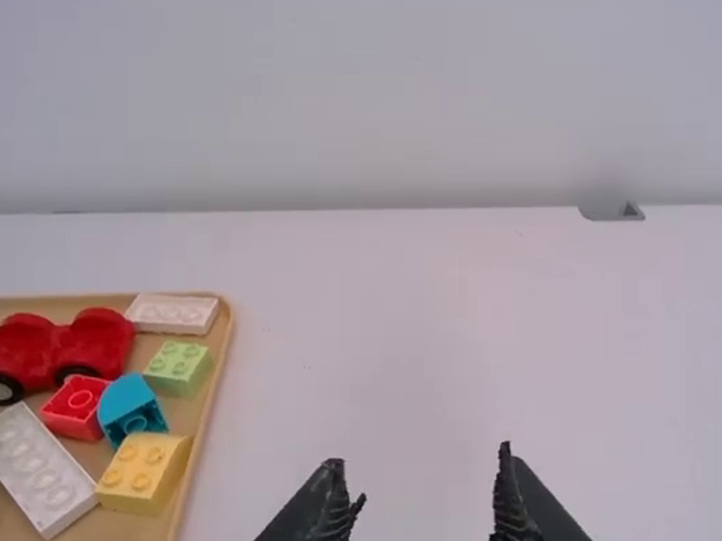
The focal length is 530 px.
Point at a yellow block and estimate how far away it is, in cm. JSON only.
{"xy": [142, 472], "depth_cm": 28.4}
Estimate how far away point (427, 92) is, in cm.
51.0
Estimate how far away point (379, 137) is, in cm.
53.5
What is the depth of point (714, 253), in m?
0.50
